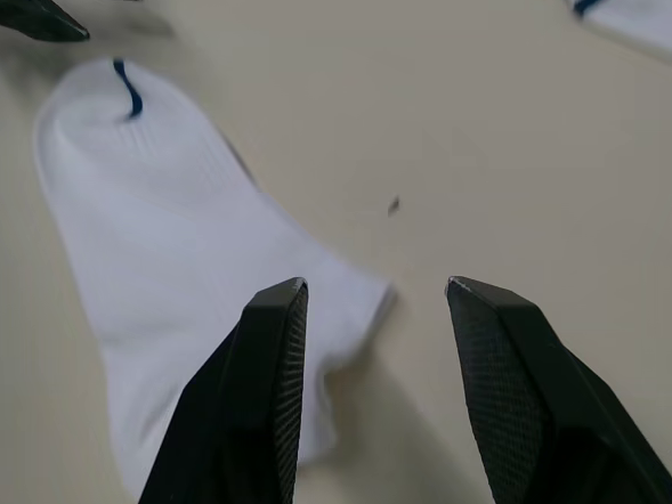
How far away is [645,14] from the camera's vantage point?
187mm

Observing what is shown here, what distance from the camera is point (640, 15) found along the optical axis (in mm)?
187

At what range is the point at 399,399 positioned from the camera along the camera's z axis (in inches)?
5.27

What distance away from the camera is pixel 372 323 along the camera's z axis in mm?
147

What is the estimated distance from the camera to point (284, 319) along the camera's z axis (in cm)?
7.5

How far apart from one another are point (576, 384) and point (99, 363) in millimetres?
155

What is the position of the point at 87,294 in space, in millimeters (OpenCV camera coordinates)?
(-97, 17, 174)

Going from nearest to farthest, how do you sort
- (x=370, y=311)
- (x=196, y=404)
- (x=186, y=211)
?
(x=196, y=404), (x=370, y=311), (x=186, y=211)

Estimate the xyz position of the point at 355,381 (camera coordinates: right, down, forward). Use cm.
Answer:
(0.6, 4.0, 13.9)

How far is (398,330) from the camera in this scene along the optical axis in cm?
14.5

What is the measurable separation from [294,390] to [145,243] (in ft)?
0.416

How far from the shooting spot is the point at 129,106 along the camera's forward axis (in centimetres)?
22.3

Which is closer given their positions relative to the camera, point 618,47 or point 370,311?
point 370,311

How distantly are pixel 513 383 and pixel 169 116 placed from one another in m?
0.201

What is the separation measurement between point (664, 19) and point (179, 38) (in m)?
0.235

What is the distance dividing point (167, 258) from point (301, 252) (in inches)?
2.13

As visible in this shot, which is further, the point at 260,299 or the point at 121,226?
the point at 121,226

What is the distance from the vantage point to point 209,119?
20.9cm

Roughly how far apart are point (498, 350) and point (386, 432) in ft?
0.226

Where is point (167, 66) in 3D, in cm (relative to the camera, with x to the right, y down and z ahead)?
(-8.9, -9.8, 23.3)

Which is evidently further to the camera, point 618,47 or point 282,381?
point 618,47

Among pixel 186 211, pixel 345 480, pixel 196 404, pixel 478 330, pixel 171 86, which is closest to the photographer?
pixel 196 404

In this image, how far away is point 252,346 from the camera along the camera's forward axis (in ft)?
0.226
